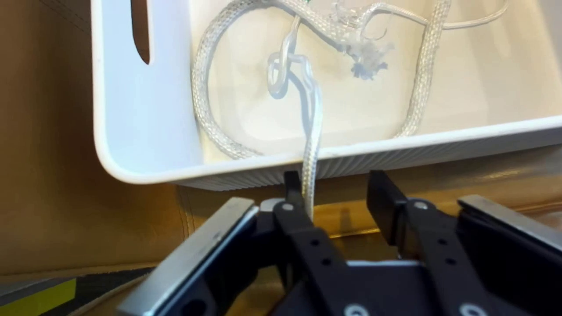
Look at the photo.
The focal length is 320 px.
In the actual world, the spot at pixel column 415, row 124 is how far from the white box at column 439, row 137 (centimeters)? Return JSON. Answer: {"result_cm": 17.0}
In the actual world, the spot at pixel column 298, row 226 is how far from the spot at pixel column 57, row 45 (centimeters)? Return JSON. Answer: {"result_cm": 21.4}
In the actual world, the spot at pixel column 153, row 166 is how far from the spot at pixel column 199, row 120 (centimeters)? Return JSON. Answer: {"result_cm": 11.9}
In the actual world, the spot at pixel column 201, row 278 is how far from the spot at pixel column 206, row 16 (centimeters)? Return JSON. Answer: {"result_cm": 33.1}
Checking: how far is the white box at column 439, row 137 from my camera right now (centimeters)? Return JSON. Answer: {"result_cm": 16.0}
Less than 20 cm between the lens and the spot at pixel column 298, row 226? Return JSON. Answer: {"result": true}
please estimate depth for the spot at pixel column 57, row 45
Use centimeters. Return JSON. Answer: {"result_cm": 21.7}
